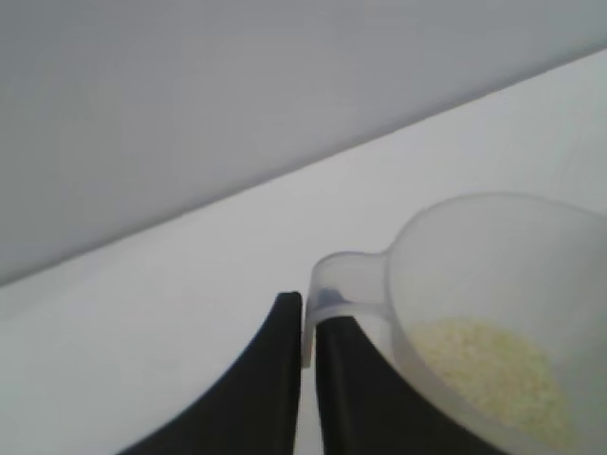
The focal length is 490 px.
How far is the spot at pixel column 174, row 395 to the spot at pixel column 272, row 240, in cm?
About 12 centimetres.
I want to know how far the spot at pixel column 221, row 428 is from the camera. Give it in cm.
About 7 centimetres.
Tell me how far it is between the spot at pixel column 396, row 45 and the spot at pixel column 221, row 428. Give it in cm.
About 36 centimetres.
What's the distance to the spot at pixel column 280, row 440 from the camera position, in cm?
About 6 centimetres.
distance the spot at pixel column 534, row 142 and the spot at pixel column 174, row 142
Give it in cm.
About 26 centimetres.
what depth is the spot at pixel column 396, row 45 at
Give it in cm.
About 37 centimetres.
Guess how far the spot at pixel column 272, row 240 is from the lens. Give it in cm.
About 33 centimetres.
